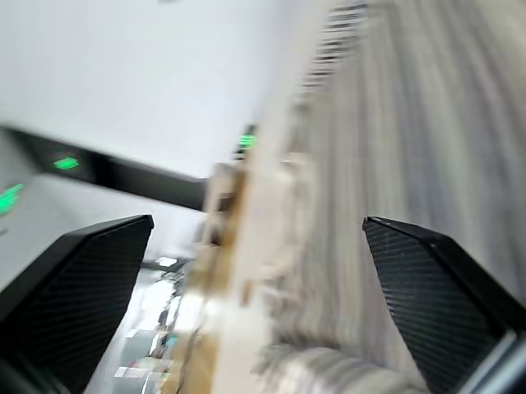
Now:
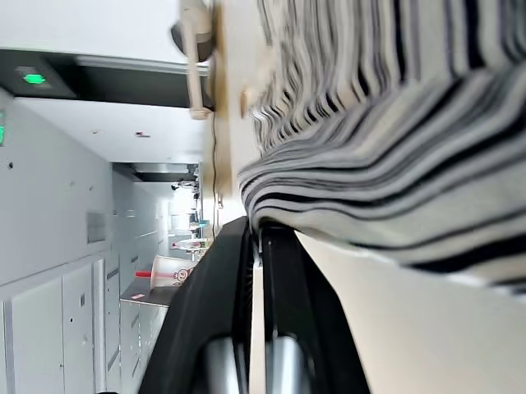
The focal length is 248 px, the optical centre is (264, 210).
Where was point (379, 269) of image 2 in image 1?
out of view
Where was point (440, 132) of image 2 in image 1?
out of view
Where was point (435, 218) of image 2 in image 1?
out of view
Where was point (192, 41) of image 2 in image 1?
[216, 195]
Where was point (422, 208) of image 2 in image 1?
out of view
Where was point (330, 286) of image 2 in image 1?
on the gripper
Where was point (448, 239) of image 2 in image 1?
out of view
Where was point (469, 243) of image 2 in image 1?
out of view
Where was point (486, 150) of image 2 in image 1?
out of view
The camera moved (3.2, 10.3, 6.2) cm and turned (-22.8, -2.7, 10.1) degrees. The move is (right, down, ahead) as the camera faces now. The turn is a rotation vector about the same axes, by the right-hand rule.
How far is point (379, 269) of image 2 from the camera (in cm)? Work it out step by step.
In image 1: out of view, so can't triangulate
Depth ≈ 10.1 cm
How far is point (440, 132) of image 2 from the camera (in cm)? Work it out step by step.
In image 1: out of view, so can't triangulate
Depth ≈ 8.7 cm
